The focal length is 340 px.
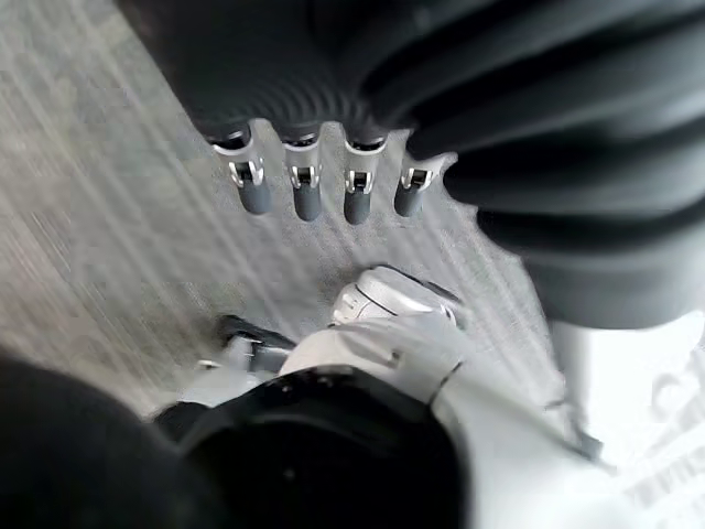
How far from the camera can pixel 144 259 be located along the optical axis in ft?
2.28

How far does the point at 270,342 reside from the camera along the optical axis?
685mm

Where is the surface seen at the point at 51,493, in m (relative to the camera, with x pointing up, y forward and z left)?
(-0.043, 0.071, 0.064)

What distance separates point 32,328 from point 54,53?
54.6 centimetres

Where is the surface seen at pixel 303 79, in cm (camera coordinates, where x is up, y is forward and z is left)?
(3.8, 6.4, 1.0)

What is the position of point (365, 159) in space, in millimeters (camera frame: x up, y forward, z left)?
(56, 152, -2)

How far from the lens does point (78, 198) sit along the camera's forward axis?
2.235 ft

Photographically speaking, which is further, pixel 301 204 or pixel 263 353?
pixel 263 353

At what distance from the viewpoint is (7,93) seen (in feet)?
2.14

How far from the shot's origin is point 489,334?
2.304 ft

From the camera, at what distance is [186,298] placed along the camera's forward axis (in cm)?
70.3

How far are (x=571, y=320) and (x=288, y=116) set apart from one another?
9.8 cm

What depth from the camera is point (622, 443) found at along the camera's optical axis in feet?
0.48

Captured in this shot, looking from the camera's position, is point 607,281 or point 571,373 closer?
point 607,281

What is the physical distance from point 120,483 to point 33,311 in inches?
35.27

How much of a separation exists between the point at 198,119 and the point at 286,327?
63.1 cm

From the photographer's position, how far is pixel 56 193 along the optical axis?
68.1 cm

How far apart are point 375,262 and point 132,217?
1.591 ft

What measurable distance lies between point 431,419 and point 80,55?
0.88 metres

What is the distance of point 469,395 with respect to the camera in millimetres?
150

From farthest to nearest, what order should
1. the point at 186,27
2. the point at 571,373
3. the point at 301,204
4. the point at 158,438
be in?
the point at 301,204, the point at 571,373, the point at 158,438, the point at 186,27

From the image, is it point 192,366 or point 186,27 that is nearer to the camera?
point 186,27

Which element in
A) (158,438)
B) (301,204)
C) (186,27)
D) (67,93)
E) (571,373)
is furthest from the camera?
(67,93)
